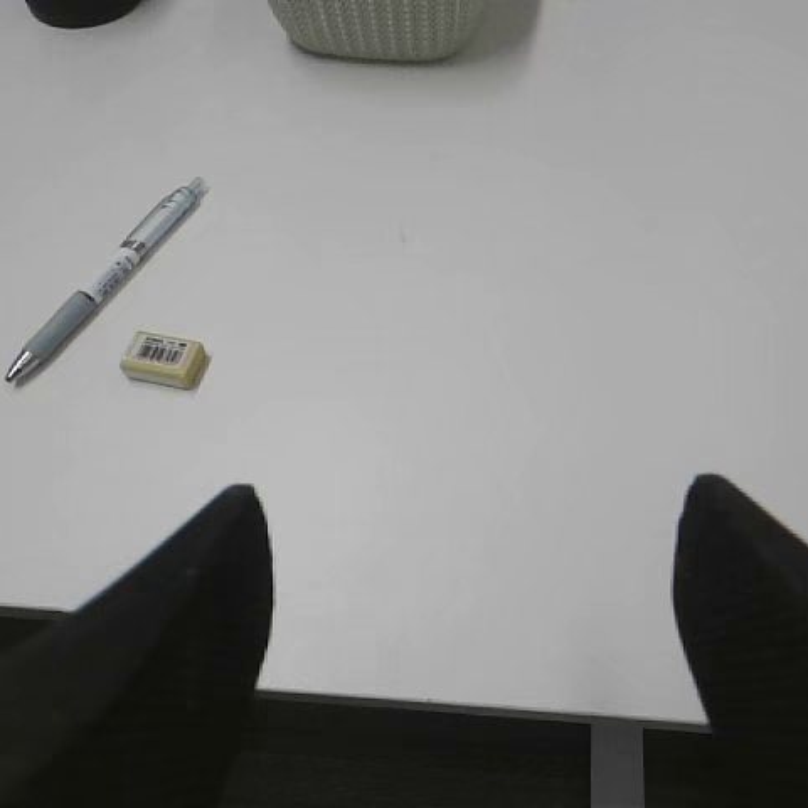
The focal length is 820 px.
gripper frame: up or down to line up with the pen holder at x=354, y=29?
up

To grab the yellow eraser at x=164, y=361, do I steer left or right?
left

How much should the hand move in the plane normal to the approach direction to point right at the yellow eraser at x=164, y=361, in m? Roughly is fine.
left by 0.14, down by 0.08

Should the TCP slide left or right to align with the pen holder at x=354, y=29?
left

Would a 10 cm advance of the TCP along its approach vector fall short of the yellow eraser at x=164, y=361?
yes

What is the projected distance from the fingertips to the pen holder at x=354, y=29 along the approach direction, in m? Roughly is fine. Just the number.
0.44

